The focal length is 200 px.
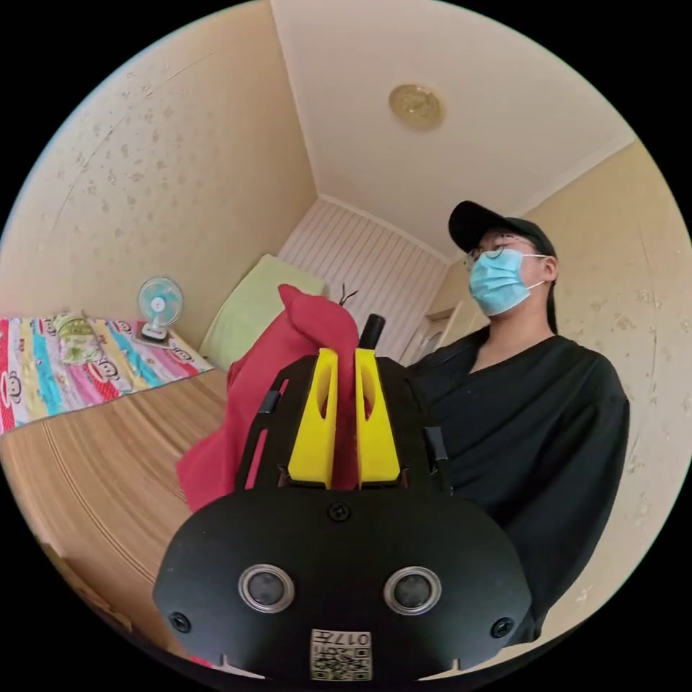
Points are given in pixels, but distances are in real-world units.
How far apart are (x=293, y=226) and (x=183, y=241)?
1.645 metres

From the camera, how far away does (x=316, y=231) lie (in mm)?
2516

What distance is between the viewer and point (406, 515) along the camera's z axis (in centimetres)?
4.5

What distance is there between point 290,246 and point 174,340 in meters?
1.958

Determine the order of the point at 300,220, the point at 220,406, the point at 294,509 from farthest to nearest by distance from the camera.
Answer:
the point at 300,220, the point at 220,406, the point at 294,509

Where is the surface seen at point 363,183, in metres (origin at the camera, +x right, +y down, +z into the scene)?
(0.158, -2.003, 1.893)

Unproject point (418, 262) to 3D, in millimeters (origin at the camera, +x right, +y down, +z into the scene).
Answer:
(930, -1251, 2522)

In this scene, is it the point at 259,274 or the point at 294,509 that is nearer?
the point at 294,509

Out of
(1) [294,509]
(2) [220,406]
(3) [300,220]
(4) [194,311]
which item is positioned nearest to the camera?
(1) [294,509]

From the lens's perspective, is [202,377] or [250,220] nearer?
[202,377]

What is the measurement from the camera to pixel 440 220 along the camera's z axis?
1.865 meters

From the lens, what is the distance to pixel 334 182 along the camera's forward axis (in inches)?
81.55

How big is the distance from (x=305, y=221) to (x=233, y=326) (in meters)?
1.769

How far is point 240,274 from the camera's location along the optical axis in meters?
2.067

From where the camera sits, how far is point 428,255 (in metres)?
2.513

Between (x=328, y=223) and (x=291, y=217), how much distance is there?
529 mm

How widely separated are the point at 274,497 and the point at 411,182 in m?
2.406

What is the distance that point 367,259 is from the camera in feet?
8.320

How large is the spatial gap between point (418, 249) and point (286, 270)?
70.12 inches

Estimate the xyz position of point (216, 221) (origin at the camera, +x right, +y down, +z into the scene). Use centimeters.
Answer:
(-116.7, -115.3, 132.0)

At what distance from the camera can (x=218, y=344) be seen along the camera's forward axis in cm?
207.8

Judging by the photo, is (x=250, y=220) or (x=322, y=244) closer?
(x=250, y=220)

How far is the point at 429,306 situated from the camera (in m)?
2.582
